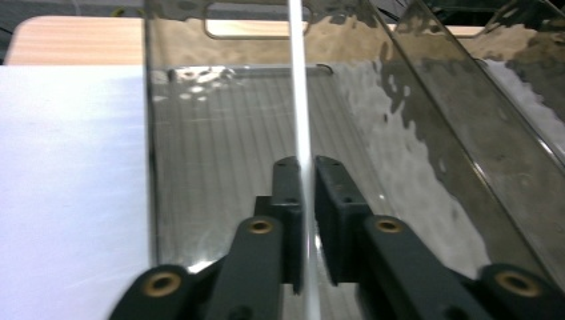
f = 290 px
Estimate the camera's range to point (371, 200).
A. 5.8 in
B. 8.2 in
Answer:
B. 8.2 in
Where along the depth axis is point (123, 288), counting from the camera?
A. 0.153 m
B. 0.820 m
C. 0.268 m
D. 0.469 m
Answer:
A. 0.153 m
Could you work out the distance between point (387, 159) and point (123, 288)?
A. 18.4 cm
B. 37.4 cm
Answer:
A. 18.4 cm
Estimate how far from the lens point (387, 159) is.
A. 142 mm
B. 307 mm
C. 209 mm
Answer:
C. 209 mm
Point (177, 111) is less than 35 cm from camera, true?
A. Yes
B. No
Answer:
A. Yes
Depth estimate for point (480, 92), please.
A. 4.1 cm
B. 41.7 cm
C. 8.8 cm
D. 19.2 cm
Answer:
D. 19.2 cm
